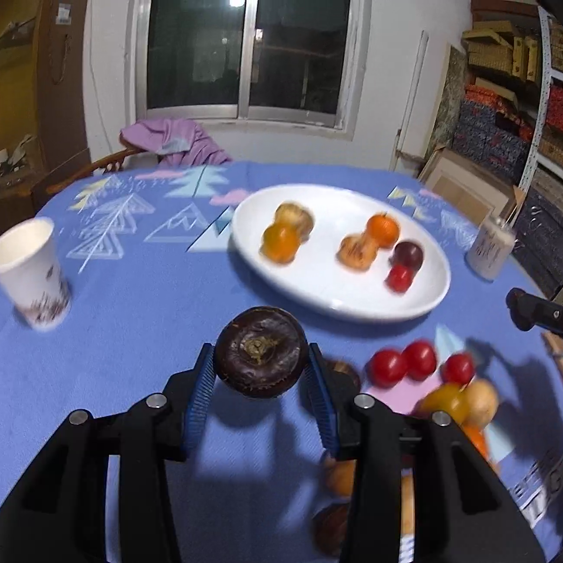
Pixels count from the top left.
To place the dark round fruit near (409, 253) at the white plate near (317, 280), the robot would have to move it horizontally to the left in the image.
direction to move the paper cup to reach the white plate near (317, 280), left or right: right
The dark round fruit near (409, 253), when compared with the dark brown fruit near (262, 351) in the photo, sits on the right.
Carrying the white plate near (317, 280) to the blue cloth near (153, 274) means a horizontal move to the left in the frame.
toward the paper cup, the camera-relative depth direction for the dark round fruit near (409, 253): closer
